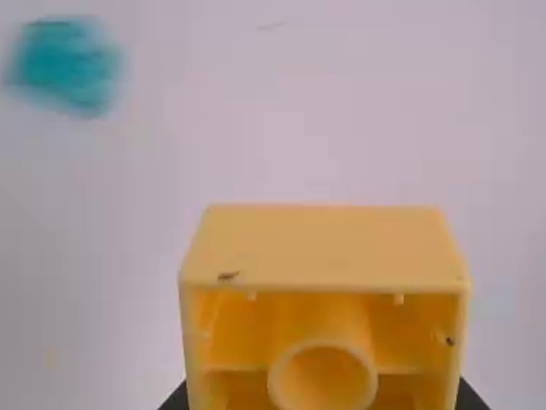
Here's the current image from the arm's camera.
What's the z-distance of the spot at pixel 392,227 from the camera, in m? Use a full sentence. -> In camera coordinates, the spot at pixel 392,227 has a depth of 0.075m.
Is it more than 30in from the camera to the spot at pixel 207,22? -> no
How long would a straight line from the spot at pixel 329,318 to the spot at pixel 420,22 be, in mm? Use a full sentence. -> As the crow flies, the spot at pixel 329,318 to the spot at pixel 420,22 is 330mm.
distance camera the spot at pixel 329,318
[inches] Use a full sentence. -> The depth of the spot at pixel 329,318 is 2.6in.
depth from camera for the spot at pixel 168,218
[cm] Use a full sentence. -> In camera coordinates, the spot at pixel 168,218 has a depth of 27.8cm.
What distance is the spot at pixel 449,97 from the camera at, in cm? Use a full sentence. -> Along the camera's viewing axis, the spot at pixel 449,97 is 35.4cm out.
